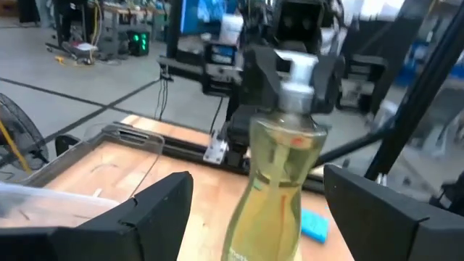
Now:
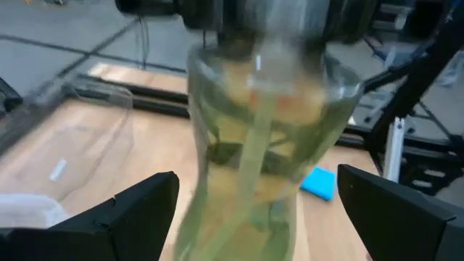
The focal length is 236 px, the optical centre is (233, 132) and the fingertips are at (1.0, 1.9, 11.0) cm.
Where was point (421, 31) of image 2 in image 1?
[365, 108]
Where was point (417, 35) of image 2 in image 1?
[364, 110]
